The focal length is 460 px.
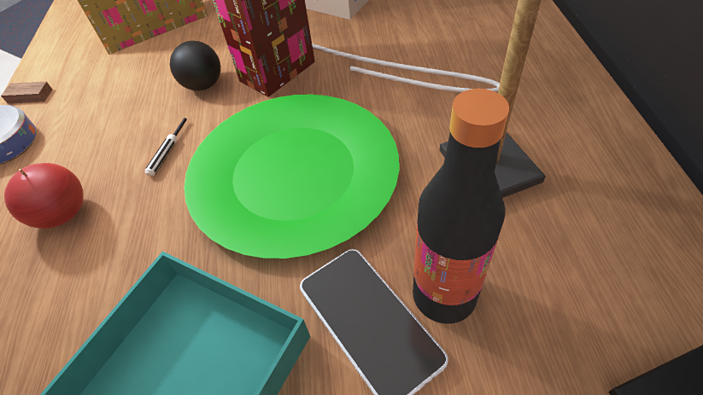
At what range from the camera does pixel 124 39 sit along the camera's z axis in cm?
71.7

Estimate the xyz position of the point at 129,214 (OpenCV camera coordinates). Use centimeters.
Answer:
(-25.2, 1.9, 51.8)

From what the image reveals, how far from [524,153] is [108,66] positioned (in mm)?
619

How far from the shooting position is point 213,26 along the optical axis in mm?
748

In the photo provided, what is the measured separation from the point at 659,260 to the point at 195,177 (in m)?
0.491

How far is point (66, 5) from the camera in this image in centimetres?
82.8

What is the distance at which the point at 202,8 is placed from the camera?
0.753m

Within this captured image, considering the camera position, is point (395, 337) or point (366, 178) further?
point (366, 178)

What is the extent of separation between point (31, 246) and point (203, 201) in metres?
0.195

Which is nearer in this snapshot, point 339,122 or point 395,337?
point 395,337

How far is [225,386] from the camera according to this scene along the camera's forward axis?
39.1cm

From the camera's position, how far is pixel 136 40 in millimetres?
728

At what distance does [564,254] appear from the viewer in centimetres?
44.6

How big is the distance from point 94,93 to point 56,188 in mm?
241

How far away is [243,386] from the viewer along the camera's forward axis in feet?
1.281

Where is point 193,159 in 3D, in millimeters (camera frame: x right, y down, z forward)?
(-189, -45, 543)

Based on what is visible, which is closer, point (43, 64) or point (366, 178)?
point (366, 178)
